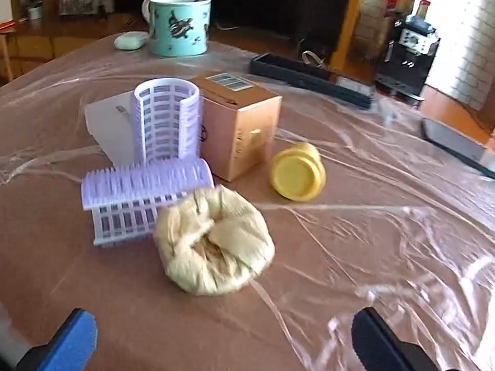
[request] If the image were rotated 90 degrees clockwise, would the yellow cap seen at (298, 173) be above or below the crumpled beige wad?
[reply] below
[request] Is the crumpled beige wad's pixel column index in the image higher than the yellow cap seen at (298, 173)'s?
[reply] no
